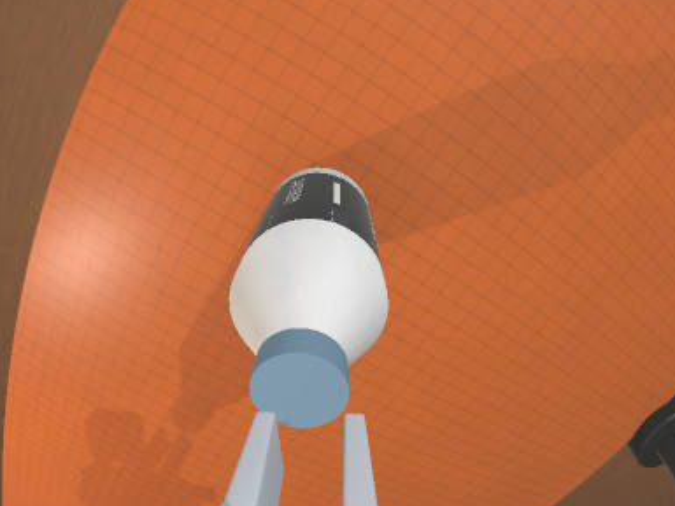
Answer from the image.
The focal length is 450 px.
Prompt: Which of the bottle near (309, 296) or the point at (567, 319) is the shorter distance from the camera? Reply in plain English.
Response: The nearer one is the bottle near (309, 296).

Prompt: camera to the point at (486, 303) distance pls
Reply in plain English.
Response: It's roughly 0.306 meters from the lens.

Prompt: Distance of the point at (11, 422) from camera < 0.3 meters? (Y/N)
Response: N

